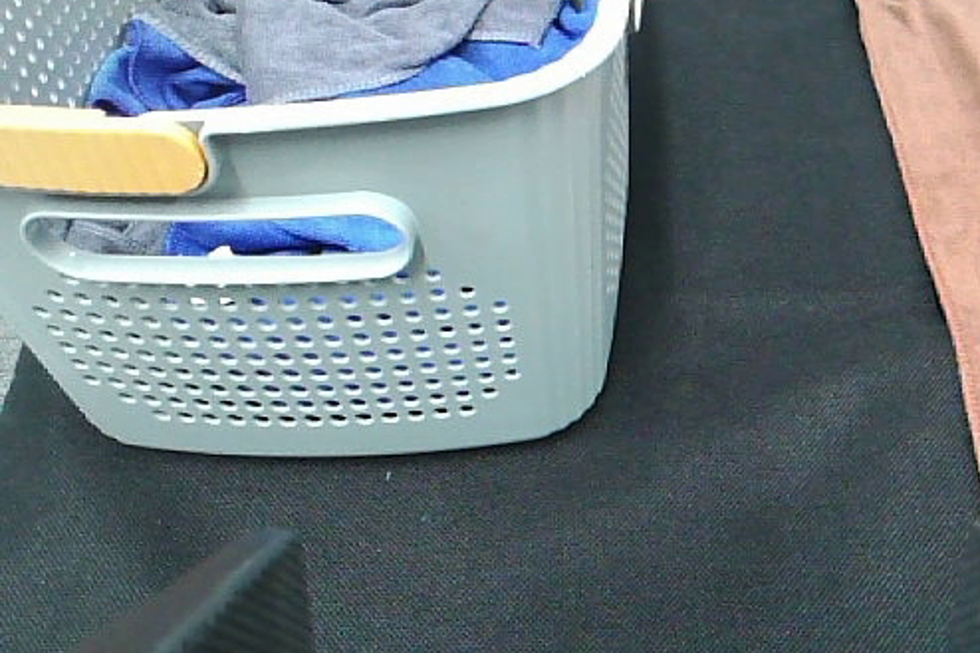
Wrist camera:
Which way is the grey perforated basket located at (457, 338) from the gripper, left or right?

Left.

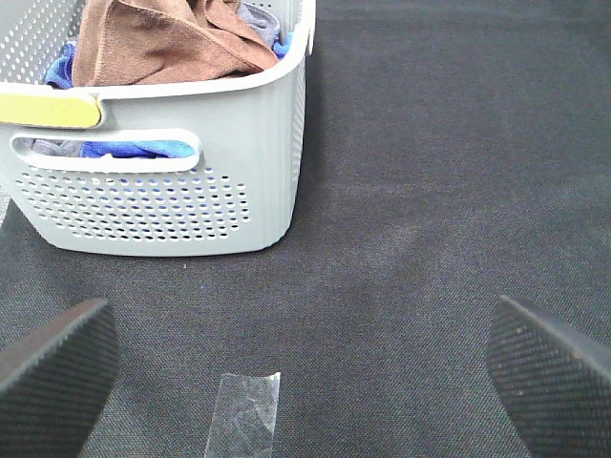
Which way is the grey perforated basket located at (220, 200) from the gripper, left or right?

Left.

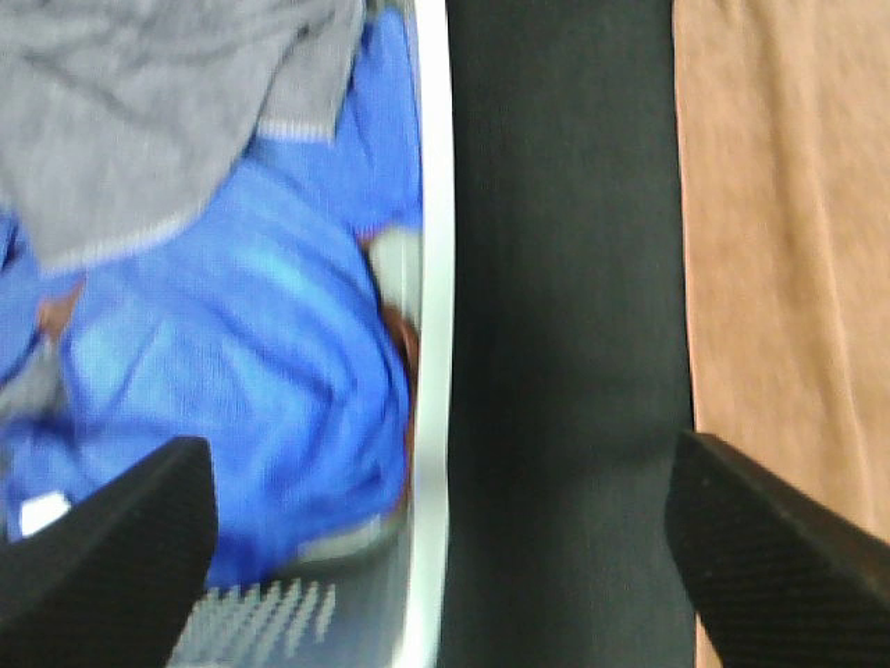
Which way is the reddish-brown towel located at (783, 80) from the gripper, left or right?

Right.

